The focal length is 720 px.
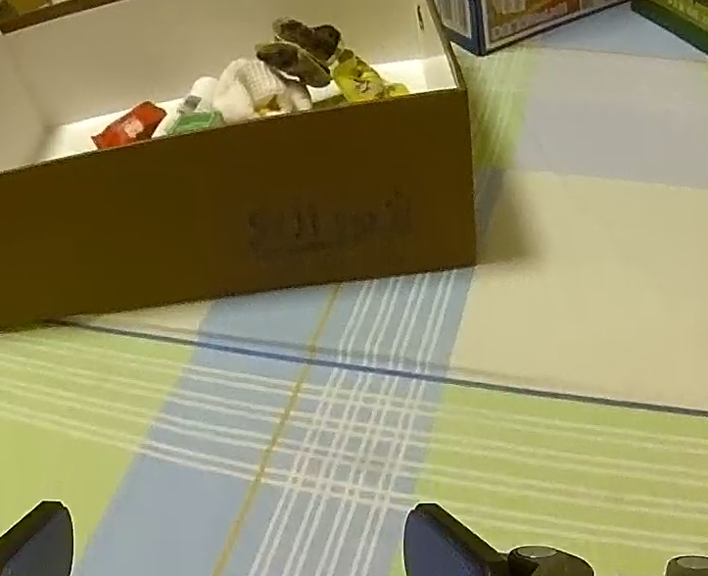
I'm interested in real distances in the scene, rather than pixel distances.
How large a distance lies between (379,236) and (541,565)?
313mm

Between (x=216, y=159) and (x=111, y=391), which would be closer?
(x=216, y=159)

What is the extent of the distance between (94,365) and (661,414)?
12.33 inches

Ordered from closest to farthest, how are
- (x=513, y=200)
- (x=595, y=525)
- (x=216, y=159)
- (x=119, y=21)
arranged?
(x=595, y=525), (x=216, y=159), (x=513, y=200), (x=119, y=21)

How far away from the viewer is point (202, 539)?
1.054ft

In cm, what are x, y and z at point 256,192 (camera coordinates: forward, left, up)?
(37.2, 4.9, 4.9)

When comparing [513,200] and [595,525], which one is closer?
[595,525]

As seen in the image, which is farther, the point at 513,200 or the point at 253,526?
the point at 513,200

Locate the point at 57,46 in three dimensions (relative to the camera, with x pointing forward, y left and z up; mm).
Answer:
(547, 237, 204)

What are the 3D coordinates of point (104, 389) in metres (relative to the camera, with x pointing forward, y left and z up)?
(0.396, 0.141, -0.057)

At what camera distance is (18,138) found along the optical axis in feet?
1.806

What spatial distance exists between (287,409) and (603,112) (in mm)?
321

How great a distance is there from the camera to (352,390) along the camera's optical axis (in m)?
0.372

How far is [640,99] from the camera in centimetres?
51.4

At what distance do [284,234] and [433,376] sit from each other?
110 millimetres

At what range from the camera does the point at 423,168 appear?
0.368 m

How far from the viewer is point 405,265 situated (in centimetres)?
41.5

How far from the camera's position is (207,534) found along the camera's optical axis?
1.060 ft

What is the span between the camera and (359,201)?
1.247 ft

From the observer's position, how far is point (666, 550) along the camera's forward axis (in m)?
0.286

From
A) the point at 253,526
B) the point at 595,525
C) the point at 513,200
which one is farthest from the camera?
the point at 513,200

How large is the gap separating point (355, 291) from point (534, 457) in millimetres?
144

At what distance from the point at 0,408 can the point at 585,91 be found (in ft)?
1.526
